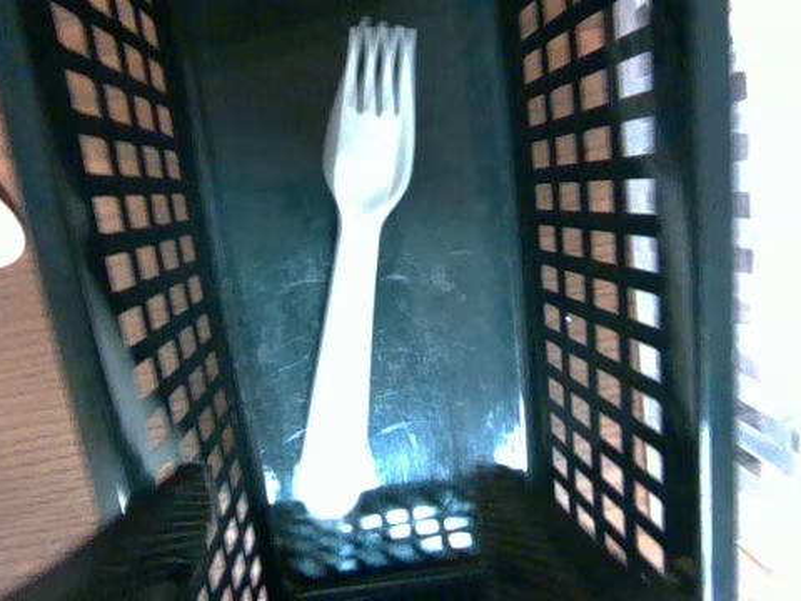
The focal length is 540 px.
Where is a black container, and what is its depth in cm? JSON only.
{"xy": [554, 303], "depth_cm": 16.5}
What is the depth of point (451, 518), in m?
0.202
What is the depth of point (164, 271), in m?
0.141
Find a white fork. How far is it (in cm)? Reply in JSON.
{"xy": [369, 151], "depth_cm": 17.2}
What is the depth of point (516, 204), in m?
0.179
